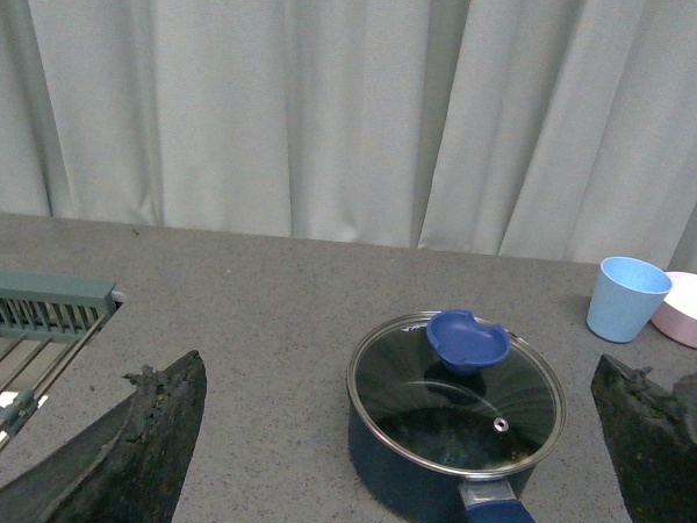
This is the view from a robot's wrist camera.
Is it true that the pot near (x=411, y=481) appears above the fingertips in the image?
No.
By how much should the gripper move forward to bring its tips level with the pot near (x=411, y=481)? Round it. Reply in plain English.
Looking down the gripper's axis, the fingertips are behind the pot near (x=411, y=481) by 13cm.
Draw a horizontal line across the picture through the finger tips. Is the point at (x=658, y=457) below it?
Yes.
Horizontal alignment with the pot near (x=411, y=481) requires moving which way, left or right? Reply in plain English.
The pot near (x=411, y=481) is positioned to the gripper's right.
